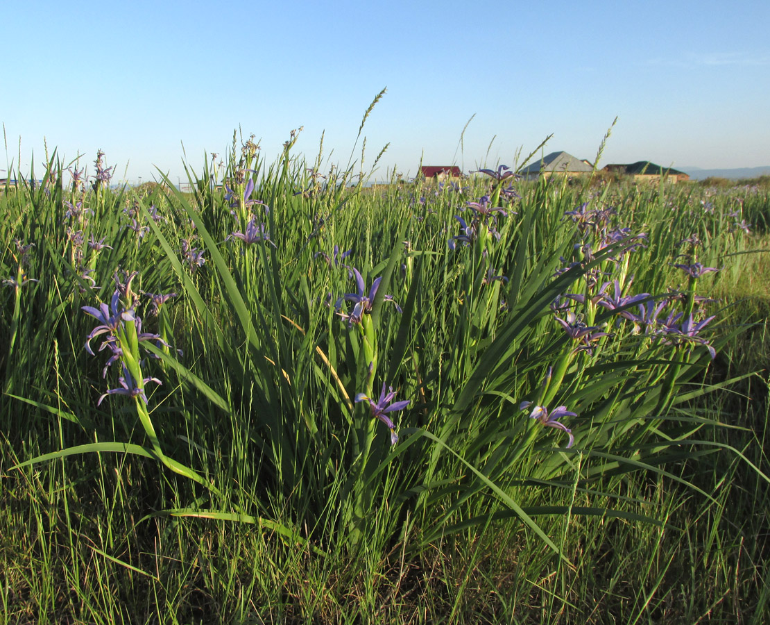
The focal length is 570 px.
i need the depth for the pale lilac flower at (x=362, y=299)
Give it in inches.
I'd estimate 21.2 inches.

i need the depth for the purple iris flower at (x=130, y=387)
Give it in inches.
I'd estimate 24.0 inches.

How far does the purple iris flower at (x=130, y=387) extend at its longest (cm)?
Maybe 6.7 centimeters.

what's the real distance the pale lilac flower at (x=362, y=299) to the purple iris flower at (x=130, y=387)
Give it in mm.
Approximately 277 millimeters.

